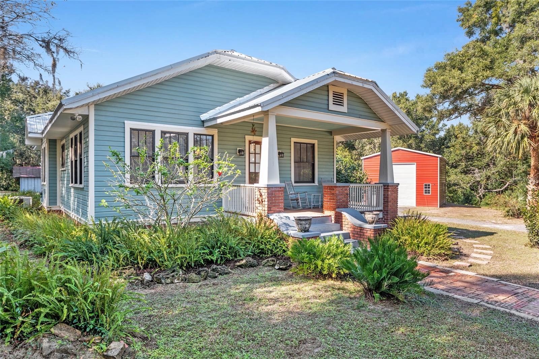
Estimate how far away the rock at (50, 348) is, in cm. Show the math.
Opposite edges: (45, 337), (45, 357)
True span ≈ 20.0 cm
Apparent span = 357 − 337 = 20 px
Focal length ≈ 360 px
Depth = focal length × true span ÷ apparent span = 360 × 20.0 ÷ 20 = 360.0 cm
